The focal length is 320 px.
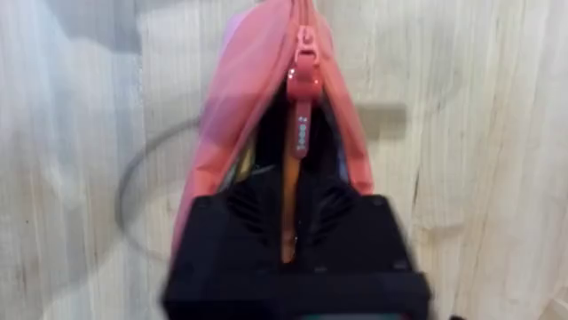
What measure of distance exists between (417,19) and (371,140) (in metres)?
0.10

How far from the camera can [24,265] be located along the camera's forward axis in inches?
10.92

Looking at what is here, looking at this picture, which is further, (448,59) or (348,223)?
(448,59)

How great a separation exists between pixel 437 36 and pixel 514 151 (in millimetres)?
119

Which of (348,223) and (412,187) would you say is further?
(412,187)

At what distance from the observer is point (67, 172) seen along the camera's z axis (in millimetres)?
265

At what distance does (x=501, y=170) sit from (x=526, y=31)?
0.373ft

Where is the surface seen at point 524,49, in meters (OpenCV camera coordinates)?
(0.191, -0.086, 0.262)

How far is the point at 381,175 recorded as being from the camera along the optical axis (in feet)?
0.90

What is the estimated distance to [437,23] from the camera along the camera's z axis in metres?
0.26

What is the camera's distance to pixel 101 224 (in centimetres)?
27.4

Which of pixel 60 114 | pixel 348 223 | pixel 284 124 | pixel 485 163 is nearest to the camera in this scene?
pixel 348 223

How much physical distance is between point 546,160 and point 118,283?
1.264ft

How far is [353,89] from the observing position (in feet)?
0.86

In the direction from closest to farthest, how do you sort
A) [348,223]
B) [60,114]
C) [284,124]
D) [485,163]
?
[348,223]
[284,124]
[60,114]
[485,163]

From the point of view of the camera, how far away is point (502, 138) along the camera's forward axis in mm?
274

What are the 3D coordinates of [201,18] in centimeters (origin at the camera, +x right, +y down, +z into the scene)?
(-6.6, -10.5, 24.8)

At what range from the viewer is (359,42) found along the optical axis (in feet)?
0.84

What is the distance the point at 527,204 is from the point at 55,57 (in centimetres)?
40.9

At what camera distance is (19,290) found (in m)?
0.28

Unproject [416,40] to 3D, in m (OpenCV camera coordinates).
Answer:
(0.102, -0.091, 0.257)

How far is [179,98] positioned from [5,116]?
0.14 metres
